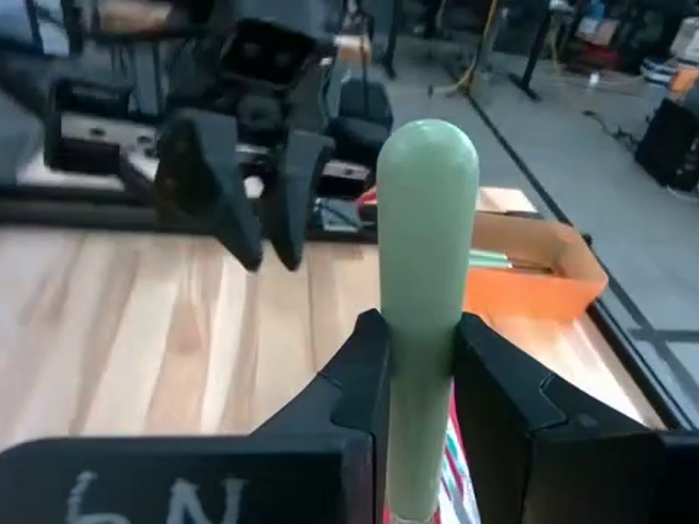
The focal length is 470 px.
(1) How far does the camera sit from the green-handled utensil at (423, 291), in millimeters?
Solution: Approximately 95 mm.
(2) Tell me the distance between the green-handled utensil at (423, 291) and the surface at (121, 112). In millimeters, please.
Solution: Approximately 200 mm.
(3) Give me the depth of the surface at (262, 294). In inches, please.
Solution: Approximately 21.0 in.
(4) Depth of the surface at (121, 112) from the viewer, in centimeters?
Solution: Approximately 23.3 cm.
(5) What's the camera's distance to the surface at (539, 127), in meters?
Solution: Approximately 3.536 m.
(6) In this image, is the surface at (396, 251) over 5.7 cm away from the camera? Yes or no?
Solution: Yes.
